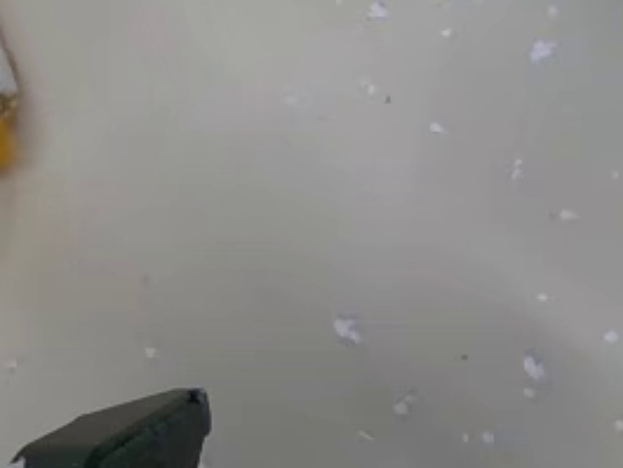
Tell me how far into the scene point 67,443 sits, measured from the camera. Measure in inches. No need to be exact. Just the number. 3
Could you estimate how far point 353,379 is from the camera (inches)? No need to be exact. Just the number. 7
Point 43,462 from point 353,379, distance (inches)? No need to be exact. Just the number. 4
What's the z-distance of point 104,438 from the camera (inches)? No need to be exact. Just the number. 3
Figure out whether point 539,226 or point 43,462 is nearer the camera. point 43,462
